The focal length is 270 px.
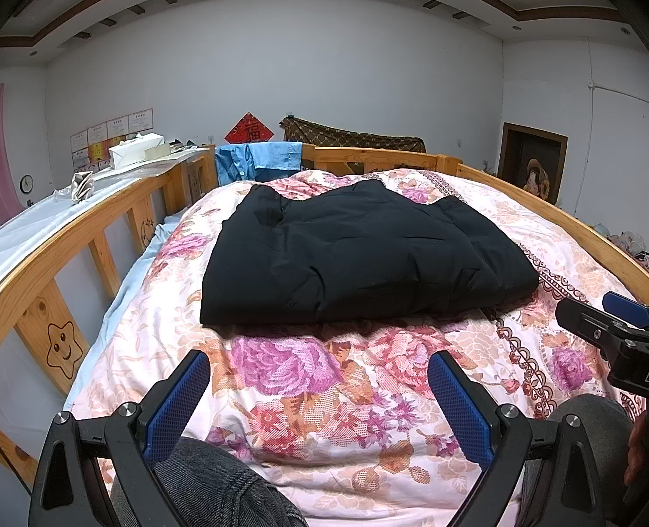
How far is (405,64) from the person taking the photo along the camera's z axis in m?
2.001

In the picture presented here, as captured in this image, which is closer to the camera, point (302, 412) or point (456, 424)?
point (456, 424)

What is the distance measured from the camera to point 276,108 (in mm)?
2113

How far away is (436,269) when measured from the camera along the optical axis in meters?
0.318

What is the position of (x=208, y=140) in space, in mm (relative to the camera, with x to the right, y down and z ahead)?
(-1071, -1158, 2144)

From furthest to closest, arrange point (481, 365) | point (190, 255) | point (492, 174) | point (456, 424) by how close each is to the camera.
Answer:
point (492, 174), point (190, 255), point (481, 365), point (456, 424)

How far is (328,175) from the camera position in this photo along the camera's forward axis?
0.832m

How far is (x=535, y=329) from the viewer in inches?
12.69

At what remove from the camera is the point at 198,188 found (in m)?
1.143

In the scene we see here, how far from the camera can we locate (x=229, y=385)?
0.220 m

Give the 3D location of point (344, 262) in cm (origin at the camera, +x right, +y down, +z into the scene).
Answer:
(2.3, -0.2, 30.9)

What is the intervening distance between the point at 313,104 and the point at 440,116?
130.7 cm

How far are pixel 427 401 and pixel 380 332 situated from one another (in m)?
0.115

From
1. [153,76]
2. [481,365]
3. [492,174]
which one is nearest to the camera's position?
[481,365]

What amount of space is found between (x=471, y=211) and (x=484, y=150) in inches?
112.50

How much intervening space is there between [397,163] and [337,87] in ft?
5.504

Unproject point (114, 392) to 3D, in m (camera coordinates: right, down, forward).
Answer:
(-0.199, 0.120, 0.174)

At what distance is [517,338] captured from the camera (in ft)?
1.047

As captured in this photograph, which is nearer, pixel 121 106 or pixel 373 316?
pixel 373 316

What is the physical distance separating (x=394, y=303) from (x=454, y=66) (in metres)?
2.998

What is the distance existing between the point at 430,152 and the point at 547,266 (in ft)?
8.295

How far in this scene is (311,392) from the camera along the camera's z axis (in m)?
0.227

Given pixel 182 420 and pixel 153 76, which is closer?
pixel 182 420
